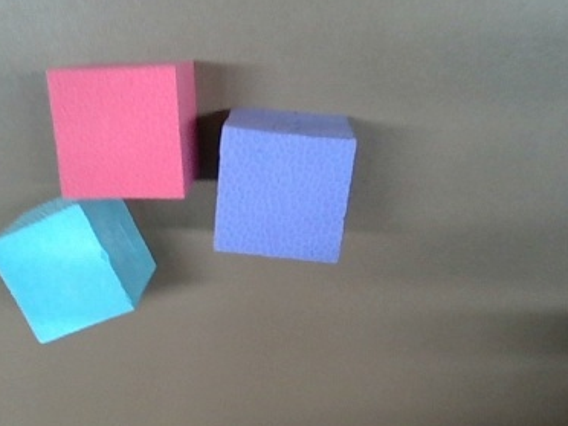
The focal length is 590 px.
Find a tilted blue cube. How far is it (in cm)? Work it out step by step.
Position in the image: (71, 267)
Edge pixels: (12, 296), (138, 230)
Apparent size = √((138 − 12)² + (296 − 230)²) = 142 px
Real size ≈ 7.8 cm
Depth = focal length × real size ÷ apparent size = 590 × 7.8 ÷ 142 = 32.4 cm
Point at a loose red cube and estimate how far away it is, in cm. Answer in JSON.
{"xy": [119, 130], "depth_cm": 27.0}
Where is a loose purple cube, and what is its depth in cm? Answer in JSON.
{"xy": [286, 183], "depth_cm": 26.8}
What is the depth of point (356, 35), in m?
0.30
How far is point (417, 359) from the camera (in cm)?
36.0
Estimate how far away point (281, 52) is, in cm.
30.5
